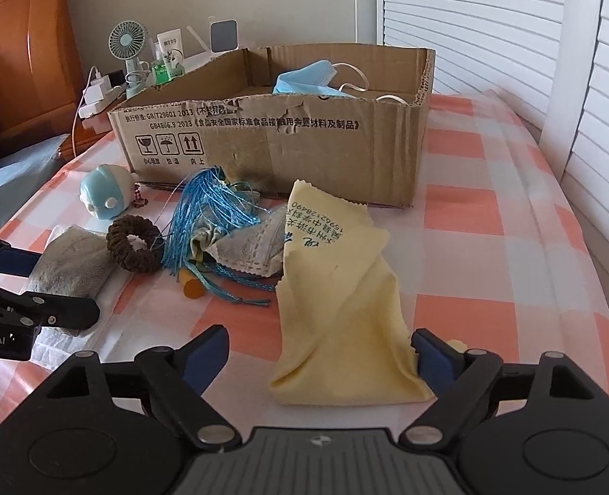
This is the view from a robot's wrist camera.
In camera coordinates, the blue face mask near (307, 77) has a depth of 11.9 inches.
The nearer to the camera, of the cardboard box near (276, 140) and the surface at (59, 310), is the surface at (59, 310).
The vector from the cardboard box near (276, 140) to the blue face mask near (307, 77) has a length of 4.6 inches.
By my estimate, the surface at (120, 142) is 10.7 inches from the camera.
In camera coordinates, the surface at (69, 291) has a depth of 7.1 inches.
In this photo, of the surface at (555, 275) and the surface at (63, 135), the one closer to the camera is the surface at (555, 275).
The surface at (350, 251) has a depth from the camera of 6.7 inches.
